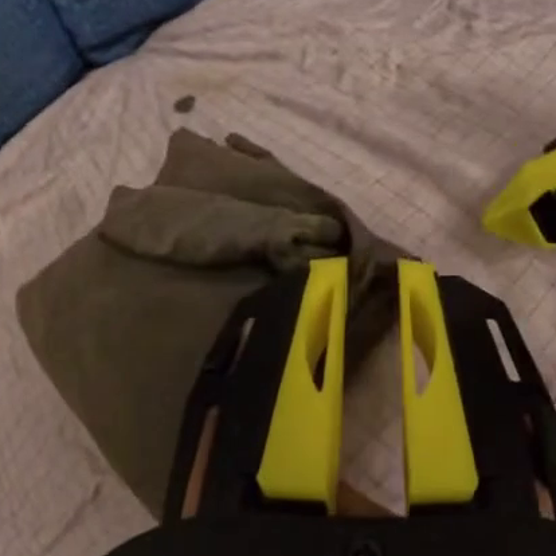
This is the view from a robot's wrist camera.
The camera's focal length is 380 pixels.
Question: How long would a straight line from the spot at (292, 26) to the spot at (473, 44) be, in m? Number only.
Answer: 0.382

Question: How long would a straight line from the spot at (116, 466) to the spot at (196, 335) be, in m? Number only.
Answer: 0.181

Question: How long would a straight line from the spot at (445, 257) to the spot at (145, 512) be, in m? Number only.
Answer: 0.426

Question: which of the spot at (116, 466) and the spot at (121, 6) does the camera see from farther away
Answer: spot at (121, 6)

